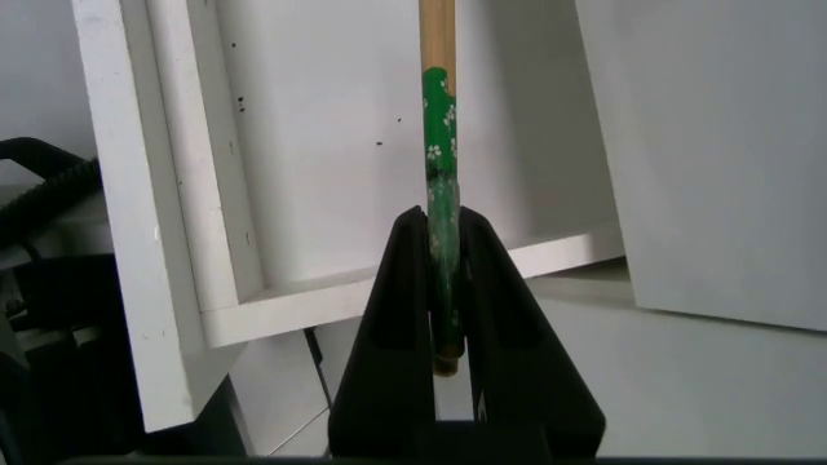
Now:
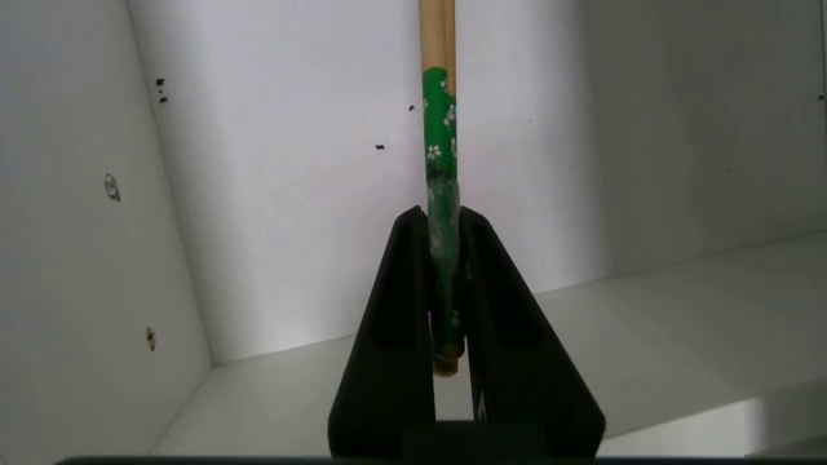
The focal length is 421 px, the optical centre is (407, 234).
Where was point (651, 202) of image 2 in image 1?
[554, 182]
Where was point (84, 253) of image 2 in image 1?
[229, 171]
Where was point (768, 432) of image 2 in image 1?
[589, 247]
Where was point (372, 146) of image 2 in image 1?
[375, 143]
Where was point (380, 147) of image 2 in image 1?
[379, 144]
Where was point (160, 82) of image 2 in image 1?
[241, 99]
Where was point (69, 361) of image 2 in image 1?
[231, 215]
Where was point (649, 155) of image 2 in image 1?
[550, 153]
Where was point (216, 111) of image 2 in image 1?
[275, 118]
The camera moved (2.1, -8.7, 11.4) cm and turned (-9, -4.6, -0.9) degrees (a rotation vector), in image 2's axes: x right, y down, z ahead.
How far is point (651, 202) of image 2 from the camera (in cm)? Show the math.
Same point in image 1: (554, 182)
Lens distortion: small
With the camera's turn undone = (554, 182) rotated by (9, 4.6, 0.9) degrees = (600, 113)
Shift in y = 113 - 202 = -89 px
Pixels from centre = 113 - 234 = -121 px
Depth = (focal length · move down - pixels from centre · move ahead) / shift = (421 · (-8.7) - (-121) · 11.4) / (-89) = (-3662.7 - (-1379.4)) / (-89) = -2283.3 / (-89) = 25.7 cm
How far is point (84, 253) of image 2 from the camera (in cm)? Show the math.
Same point in image 1: (229, 171)
Lens distortion: small
With the camera's turn undone = (229, 171) rotated by (9, 4.6, 0.9) degrees = (263, 102)
Shift in x = 263 - 84 = 179 px
Pixels from centre = 263 - 407 = -144 px
Depth = (focal length · move right - pixels from centre · move ahead) / shift = (421 · 2.1 - (-144) · 11.4) / 179 = (884.1 - (-1641.6)) / 179 = 2525.7 / 179 = 14.1 cm
